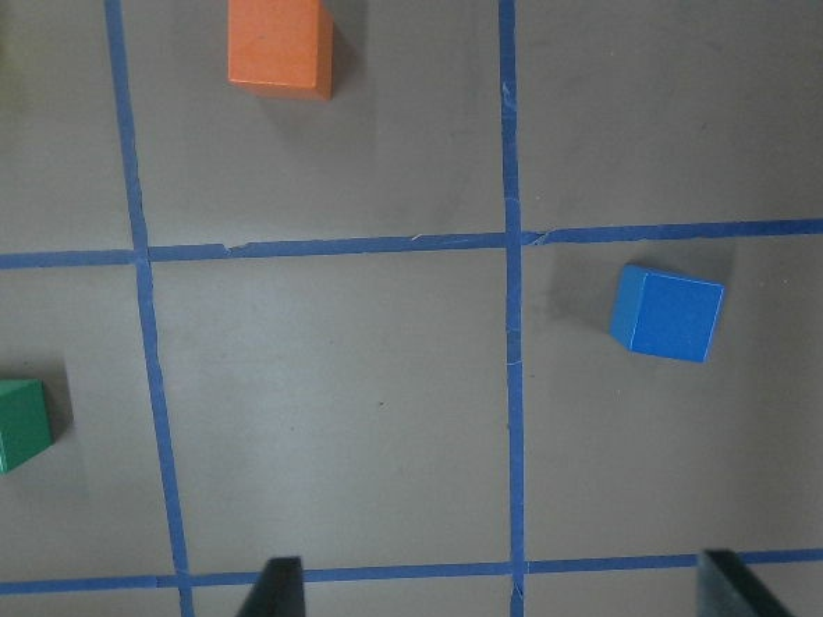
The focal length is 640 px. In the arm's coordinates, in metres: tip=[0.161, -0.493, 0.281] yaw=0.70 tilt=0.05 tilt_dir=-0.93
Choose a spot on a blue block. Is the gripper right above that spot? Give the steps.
Blue block: at (663, 312)
Going straight down, the gripper lands at: (468, 360)
Offset right in the picture ~ 0.116 m
Offset up in the picture ~ 0.037 m
Picture right, in the arm's axes = (cos(yaw), sin(yaw)) = (cos(0.70), sin(0.70)) = (0.765, 0.644)
Picture up, in the arm's axes = (-sin(yaw), cos(yaw)) = (-0.644, 0.765)
Move = offset right * picture right + offset up * picture up = 0.116 * (0.765, 0.644) + 0.037 * (-0.644, 0.765) = (0.065, 0.103) m
Goal = tip + move = (0.161, -0.493) + (0.065, 0.103) = (0.226, -0.390) m
Distance to move = sqrt(0.065**2 + 0.103**2) = 0.122 m
Lined up (within 0.02 m)? 0.122 >= 0.02, so no
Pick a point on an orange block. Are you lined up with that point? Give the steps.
Orange block: at (280, 38)
Going straight down, the gripper lands at: (468, 360)
Offset right in the picture ~ -0.102 m
Offset up in the picture ~ 0.194 m
Picture right, in the arm's axes = (cos(yaw), sin(yaw)) = (cos(0.70), sin(0.70)) = (0.765, 0.644)
Picture up, in the arm's axes = (-sin(yaw), cos(yaw)) = (-0.644, 0.765)
Move = offset right * picture right + offset up * picture up = -0.102 * (0.765, 0.644) + 0.194 * (-0.644, 0.765) = (-0.203, 0.083) m
Goal = tip + move = (0.161, -0.493) + (-0.203, 0.083) = (-0.042, -0.410) m
Distance to move = sqrt((-0.203)**2 + 0.083**2) = 0.219 m
Lined up (within 0.02 m)? 0.219 >= 0.02, so no
